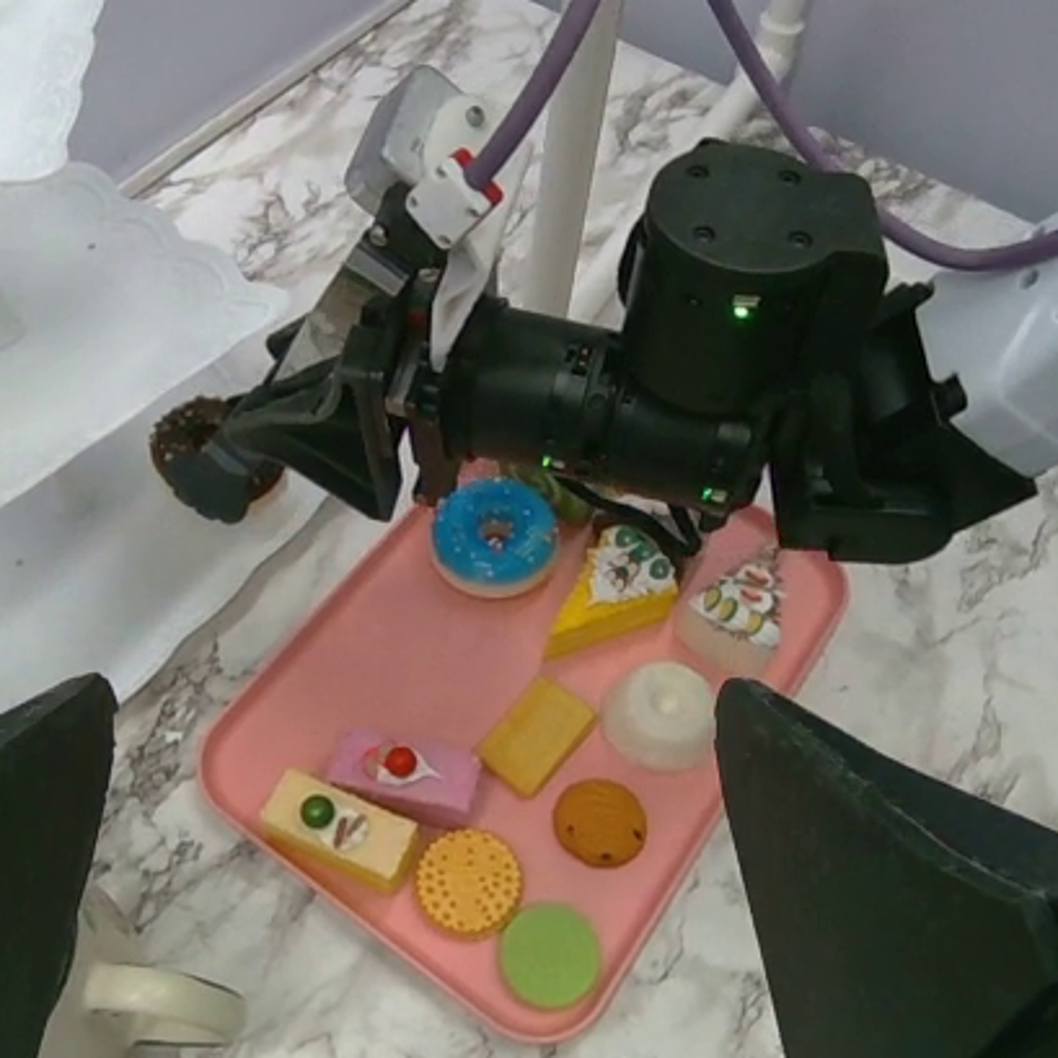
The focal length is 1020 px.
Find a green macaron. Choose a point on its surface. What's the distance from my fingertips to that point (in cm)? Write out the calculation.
Where the fingertips would meet: pixel (412, 702), depth ~ 14.9 cm
Green macaron: pixel (549, 955), depth ~ 44.0 cm
Forward = object depth - fingertip depth = 44.0 - 14.9 = 29.1 cm
Right of the fingertips ~ 4.6 cm
Down from the fingertips ~ 14.7 cm
Straight-line distance = sqrt(forward**2 + right**2 + down**2) = sqrt(29.1**2 + 4.6**2 + 14.7**2) = 32.9 cm
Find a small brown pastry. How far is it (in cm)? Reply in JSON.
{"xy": [184, 428], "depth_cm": 48.8}
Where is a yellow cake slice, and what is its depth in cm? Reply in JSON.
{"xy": [609, 591], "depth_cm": 50.3}
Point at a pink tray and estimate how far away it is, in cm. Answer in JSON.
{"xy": [239, 764], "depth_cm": 48.8}
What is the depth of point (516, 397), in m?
0.352
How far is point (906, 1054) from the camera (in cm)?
8.7
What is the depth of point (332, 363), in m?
0.366
